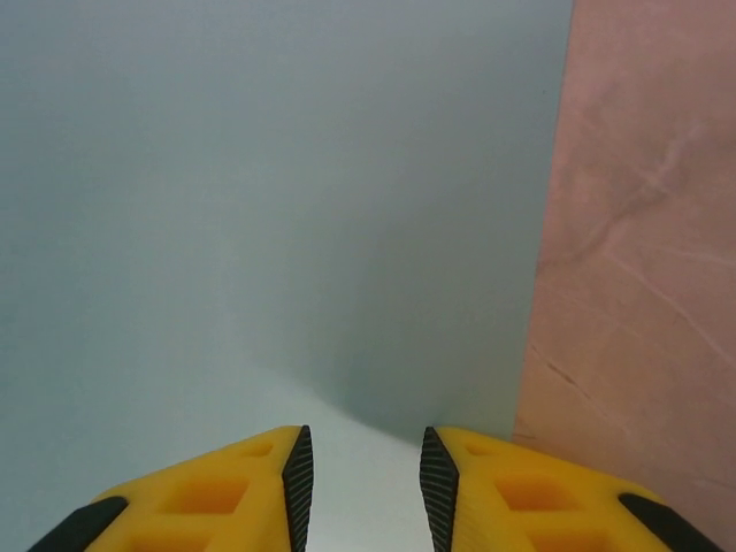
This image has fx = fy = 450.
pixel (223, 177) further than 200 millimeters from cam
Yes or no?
No.
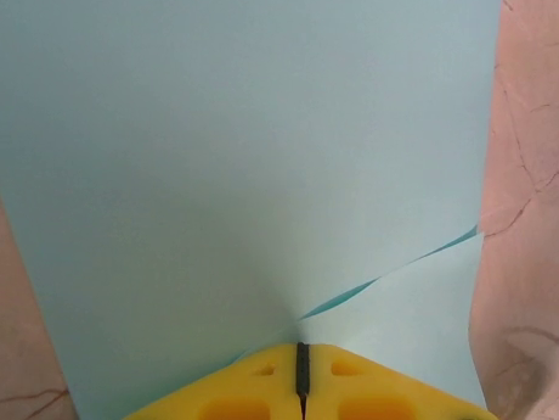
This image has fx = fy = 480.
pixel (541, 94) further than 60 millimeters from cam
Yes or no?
Yes.
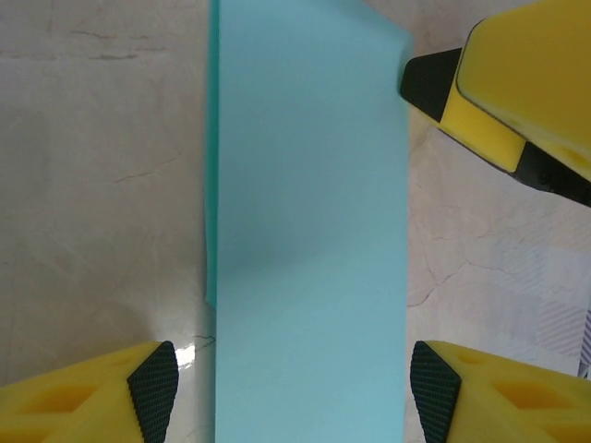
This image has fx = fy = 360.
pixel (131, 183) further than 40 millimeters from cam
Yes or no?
Yes.
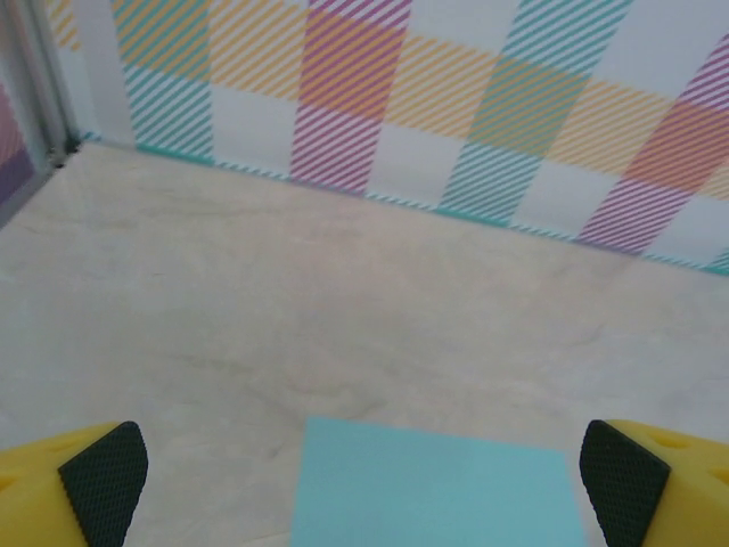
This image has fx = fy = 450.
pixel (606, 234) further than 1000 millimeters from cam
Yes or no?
No.
